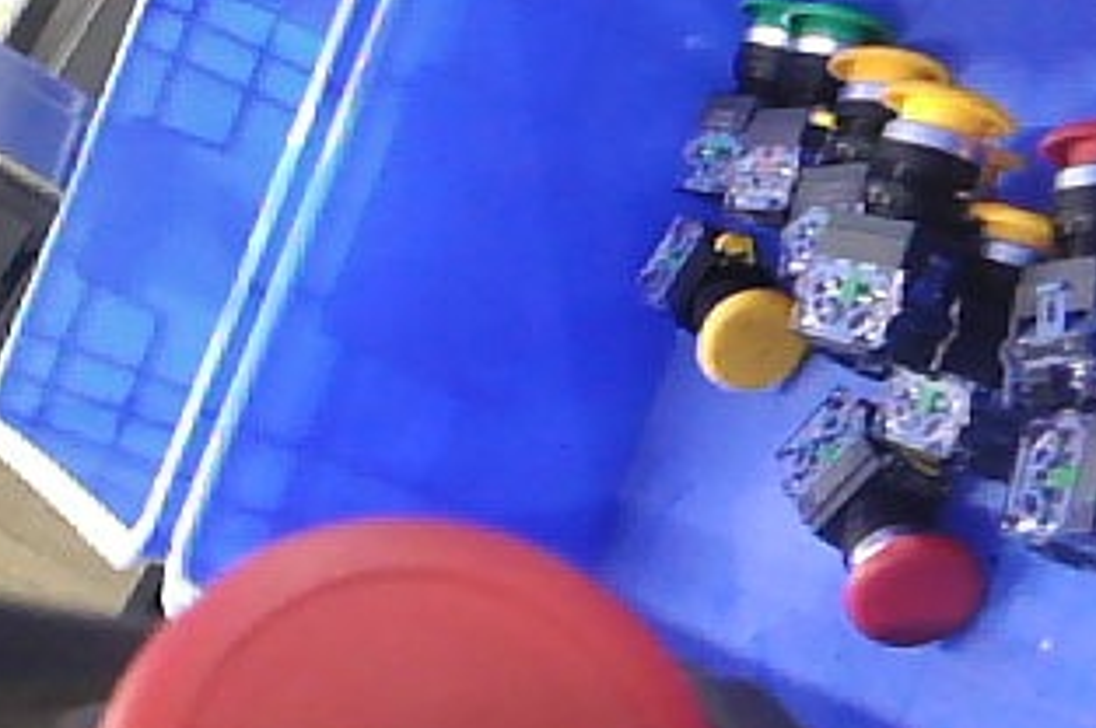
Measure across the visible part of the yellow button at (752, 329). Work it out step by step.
Physical span ~ 3.3 cm
Endpoints: (752, 292), (752, 386)
Apparent span = 386 - 292 = 94 px
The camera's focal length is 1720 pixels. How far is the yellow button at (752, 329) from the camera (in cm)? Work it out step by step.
Depth = focal length * physical span / apparent span = 1720 * 3.3 / 94 = 60.4 cm
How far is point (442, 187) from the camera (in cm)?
62.2
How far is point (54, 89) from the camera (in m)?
1.077
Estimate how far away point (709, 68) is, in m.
0.657
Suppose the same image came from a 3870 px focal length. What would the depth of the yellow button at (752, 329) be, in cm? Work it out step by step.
Depth = focal length * physical span / apparent span = 3870 * 3.3 / 94 = 135.9 cm
